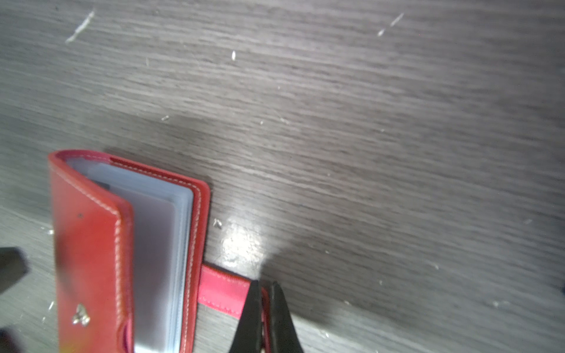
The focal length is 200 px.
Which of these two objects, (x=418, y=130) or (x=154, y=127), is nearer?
(x=418, y=130)

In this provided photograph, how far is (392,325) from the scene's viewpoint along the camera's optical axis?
84 mm

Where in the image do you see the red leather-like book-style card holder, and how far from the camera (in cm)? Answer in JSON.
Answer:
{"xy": [89, 244], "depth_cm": 7.3}

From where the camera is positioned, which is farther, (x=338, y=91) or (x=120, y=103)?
(x=120, y=103)

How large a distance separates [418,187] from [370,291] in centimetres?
4.5

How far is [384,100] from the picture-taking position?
0.071 metres

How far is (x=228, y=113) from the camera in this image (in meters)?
0.085

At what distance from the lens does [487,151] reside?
66 mm

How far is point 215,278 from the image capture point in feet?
0.316

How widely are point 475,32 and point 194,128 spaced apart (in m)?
0.106

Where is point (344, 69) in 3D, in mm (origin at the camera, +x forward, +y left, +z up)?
(72, -26, 37)

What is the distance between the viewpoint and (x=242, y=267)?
0.096m

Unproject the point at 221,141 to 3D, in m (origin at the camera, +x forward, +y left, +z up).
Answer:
(0.088, 0.024, 0.015)

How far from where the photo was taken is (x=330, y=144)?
78mm

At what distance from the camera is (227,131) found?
0.284 ft

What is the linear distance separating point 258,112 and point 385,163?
0.174ft

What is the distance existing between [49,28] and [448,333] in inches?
8.90
